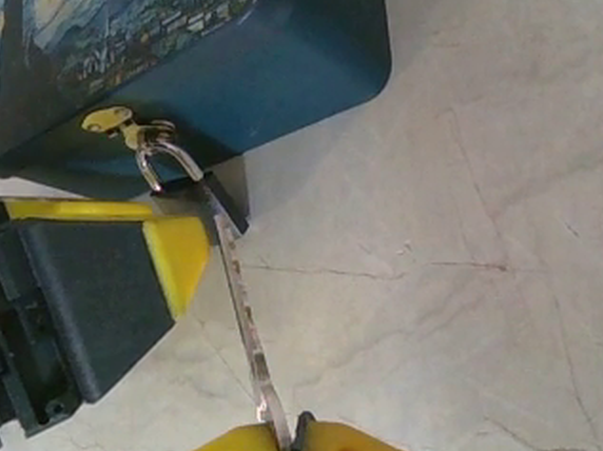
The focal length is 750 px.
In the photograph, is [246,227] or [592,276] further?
[246,227]

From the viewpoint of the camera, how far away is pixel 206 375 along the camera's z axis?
0.299m

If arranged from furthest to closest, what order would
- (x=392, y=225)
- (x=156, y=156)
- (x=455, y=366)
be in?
(x=156, y=156), (x=392, y=225), (x=455, y=366)

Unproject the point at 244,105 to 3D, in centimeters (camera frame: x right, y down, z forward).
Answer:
(-2.1, -4.4, 26.9)

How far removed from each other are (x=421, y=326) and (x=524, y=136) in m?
0.068

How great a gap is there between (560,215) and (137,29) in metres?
0.148

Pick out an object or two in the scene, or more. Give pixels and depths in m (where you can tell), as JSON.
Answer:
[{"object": "padlock", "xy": [223, 196], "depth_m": 0.307}, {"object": "thin silvery key", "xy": [252, 330]}]

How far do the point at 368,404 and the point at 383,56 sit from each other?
121 mm

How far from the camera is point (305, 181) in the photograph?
0.942ft

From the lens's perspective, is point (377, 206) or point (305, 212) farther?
point (305, 212)

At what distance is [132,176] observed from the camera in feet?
1.040

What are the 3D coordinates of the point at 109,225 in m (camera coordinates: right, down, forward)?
(-0.059, 0.000, 0.229)

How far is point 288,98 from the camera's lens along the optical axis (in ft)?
0.878

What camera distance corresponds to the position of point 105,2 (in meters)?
0.265

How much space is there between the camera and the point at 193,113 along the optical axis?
0.269 m

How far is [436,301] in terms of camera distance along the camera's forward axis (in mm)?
241

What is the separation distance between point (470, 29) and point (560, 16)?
0.031 metres

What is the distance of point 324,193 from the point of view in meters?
0.280
